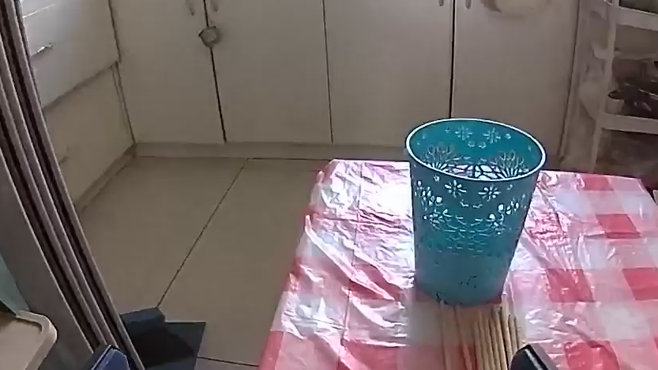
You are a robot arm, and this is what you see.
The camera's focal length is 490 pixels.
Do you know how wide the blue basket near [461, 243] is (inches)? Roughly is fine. 4 in
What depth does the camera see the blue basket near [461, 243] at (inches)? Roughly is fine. 17 in
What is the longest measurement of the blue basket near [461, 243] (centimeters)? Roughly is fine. 19 cm
